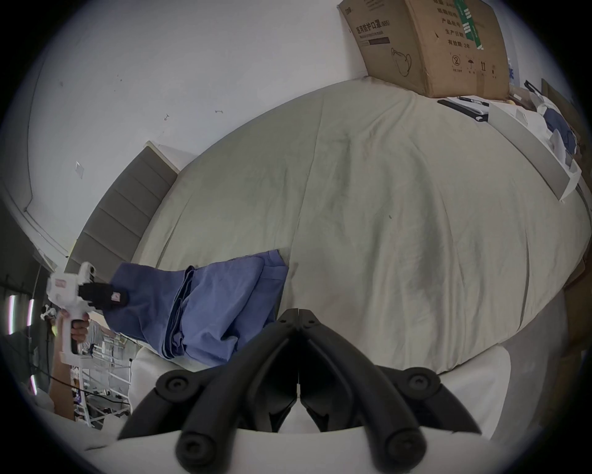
- Compute the depth of pixel (295, 313) in camera coordinates. (in inches) Digits only.
= 3.8
- Compute the depth of pixel (228, 184) in camera coordinates. (in inches) Digits only.
= 18.6
- Compute the depth of pixel (166, 162) in camera coordinates. (in inches) Digits only.
= 40.9
- Compute the depth of pixel (336, 302) in camera coordinates. (in inches) Digits only.
= 7.3
- Compute the depth of pixel (370, 156) in camera coordinates. (in inches) Digits only.
= 11.0
- Compute the depth of pixel (289, 248) in camera coordinates. (in inches) Digits only.
= 9.9
